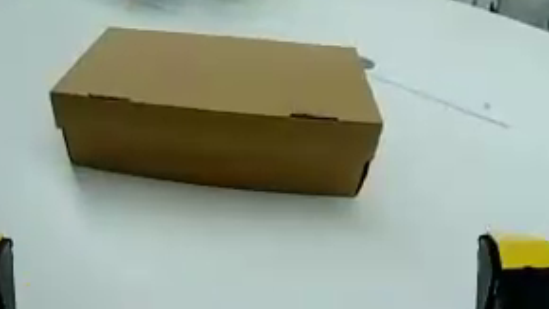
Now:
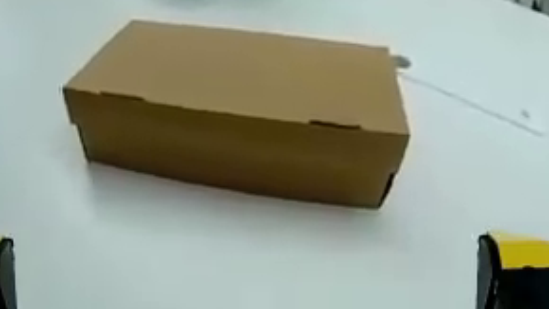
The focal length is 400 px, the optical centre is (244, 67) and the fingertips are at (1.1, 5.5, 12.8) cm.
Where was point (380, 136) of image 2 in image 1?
[356, 126]
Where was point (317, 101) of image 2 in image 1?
[293, 98]
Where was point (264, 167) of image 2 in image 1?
[246, 162]
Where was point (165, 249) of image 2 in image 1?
[157, 244]
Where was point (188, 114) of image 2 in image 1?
[173, 113]
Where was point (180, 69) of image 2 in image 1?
[163, 71]
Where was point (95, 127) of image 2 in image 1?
[81, 130]
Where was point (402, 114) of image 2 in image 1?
[374, 107]
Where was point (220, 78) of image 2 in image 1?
[202, 79]
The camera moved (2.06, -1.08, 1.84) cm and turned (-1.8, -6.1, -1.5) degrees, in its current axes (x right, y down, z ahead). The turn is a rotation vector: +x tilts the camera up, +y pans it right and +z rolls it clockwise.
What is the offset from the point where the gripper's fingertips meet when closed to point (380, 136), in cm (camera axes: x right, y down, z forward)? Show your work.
Match in image 1: (356, 126)
Lens distortion: too large to triangulate
Estimated depth ≈ 29.0 cm
Right of the camera ≈ 10.4 cm
Down from the camera ≈ 5.3 cm
From the fingertips = (right, down, depth) - fingertips = (10.4, 5.3, 29.0) - (1.1, 5.5, 12.8) = (9.3, -0.2, 16.2) cm
Between the fingers? no
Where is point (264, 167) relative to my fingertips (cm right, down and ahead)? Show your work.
Match in image 1: (246, 162)
Lens distortion: small
With the camera's turn undone = (246, 162) rotated by (1.8, 6.1, 1.5) degrees = (286, 150)
Shift in x = 286 - 264 = 22 px
Pixels from centre = 286 - 244 = 42 px
Depth = (focal length * move right - pixels from centre * move ahead) / shift = (400 * 2.06 - 42 * 1.84) / 22 = (824 - 77.28) / 22 = 746.72 / 22 = 33.9 cm
Right of the camera ≈ 1.7 cm
Down from the camera ≈ 8.7 cm
From the fingertips = (right, down, depth) - fingertips = (1.7, 8.7, 33.9) - (1.1, 5.5, 12.8) = (0.6, 3.2, 21.1) cm
Between the fingers? no
